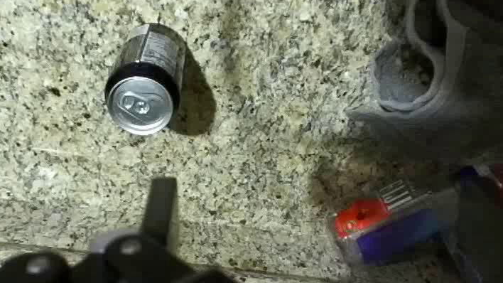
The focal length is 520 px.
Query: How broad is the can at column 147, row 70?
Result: 5.9cm
